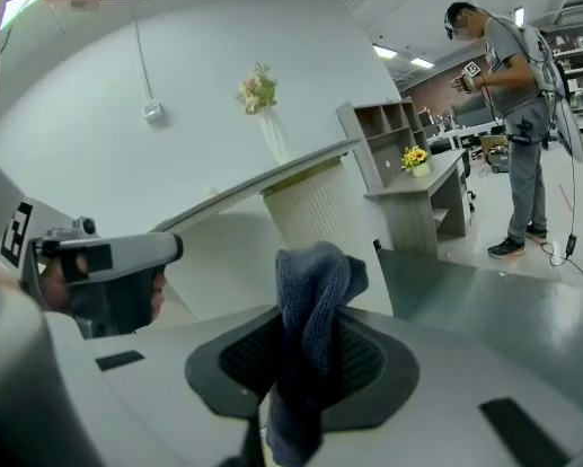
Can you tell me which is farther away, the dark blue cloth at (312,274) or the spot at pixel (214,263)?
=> The spot at pixel (214,263)
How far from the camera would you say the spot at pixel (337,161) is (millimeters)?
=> Around 446 mm
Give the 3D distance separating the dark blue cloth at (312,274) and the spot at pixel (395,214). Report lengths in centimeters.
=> Around 116.9 cm
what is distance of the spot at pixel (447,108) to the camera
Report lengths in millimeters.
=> Around 2812 mm
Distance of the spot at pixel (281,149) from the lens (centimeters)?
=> Around 47.8 cm
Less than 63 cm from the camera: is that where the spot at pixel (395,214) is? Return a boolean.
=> False
